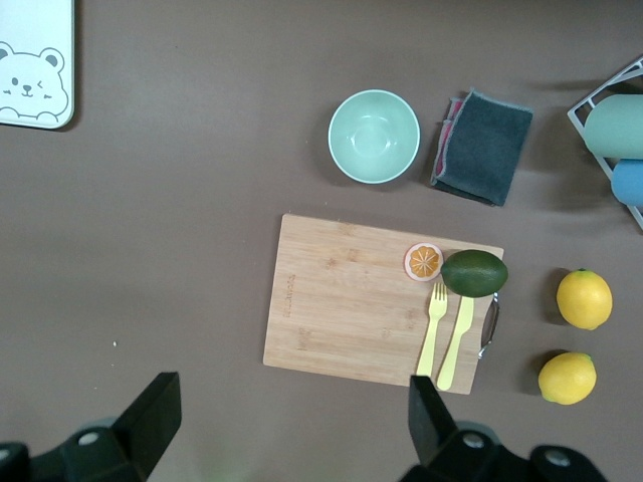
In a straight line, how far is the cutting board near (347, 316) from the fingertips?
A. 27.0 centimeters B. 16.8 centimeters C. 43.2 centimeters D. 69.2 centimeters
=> C
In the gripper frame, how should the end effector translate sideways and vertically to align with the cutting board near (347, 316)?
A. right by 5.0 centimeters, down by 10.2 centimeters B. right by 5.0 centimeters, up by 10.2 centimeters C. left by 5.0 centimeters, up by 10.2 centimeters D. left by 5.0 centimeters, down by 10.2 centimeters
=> A
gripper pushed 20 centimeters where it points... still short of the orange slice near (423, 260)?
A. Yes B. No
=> A
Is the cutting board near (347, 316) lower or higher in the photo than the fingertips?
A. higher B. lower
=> A
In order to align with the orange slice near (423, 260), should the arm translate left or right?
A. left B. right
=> B
